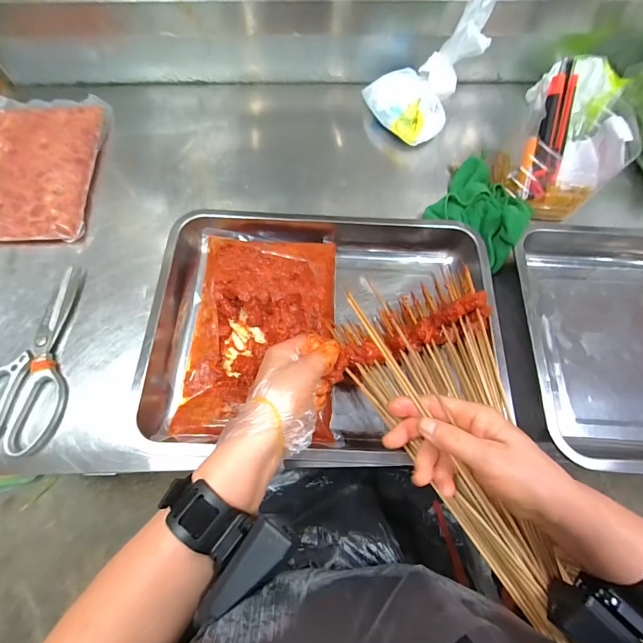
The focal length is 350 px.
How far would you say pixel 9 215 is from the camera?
46.6cm

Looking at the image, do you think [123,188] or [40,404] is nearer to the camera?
[40,404]

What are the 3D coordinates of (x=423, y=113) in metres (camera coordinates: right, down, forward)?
(0.153, -0.311, 0.521)

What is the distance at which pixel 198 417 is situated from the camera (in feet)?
1.233

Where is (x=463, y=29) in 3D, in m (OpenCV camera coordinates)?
(0.193, -0.398, 0.475)

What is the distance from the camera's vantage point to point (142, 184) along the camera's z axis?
51.5cm

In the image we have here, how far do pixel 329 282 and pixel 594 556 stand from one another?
336 millimetres

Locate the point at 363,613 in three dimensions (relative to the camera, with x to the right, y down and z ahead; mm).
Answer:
(25, 173, 206)

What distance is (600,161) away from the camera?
1.529 ft

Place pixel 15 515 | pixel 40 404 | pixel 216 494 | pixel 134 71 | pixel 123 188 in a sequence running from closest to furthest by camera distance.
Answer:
pixel 216 494
pixel 40 404
pixel 123 188
pixel 134 71
pixel 15 515

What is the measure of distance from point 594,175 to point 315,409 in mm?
486

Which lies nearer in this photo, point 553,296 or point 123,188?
point 553,296

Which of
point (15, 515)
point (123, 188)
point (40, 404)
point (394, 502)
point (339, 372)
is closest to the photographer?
point (339, 372)

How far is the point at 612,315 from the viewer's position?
44.7 cm

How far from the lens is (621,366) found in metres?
0.426

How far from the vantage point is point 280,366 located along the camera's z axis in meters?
0.307

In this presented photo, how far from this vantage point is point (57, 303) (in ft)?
1.429

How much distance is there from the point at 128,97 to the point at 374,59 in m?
0.419

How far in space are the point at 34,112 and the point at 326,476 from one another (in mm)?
689

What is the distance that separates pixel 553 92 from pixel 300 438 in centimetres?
51.1

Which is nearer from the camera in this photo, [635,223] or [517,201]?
[517,201]

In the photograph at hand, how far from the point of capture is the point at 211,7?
485 millimetres

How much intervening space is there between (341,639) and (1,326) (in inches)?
20.00
